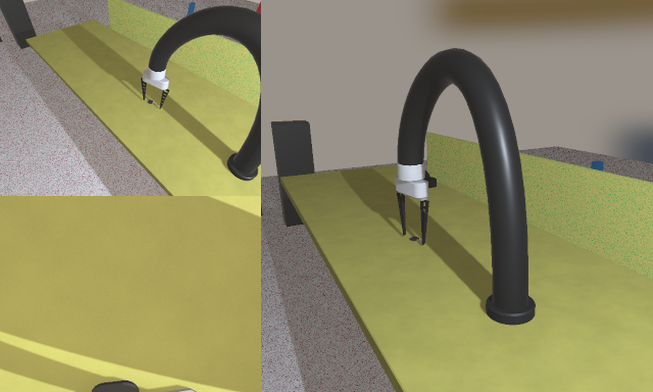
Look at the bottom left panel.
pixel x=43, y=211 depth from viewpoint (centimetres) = 13.3
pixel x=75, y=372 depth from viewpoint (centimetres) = 13.6
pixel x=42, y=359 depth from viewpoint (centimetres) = 13.4
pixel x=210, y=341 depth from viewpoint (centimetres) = 13.9
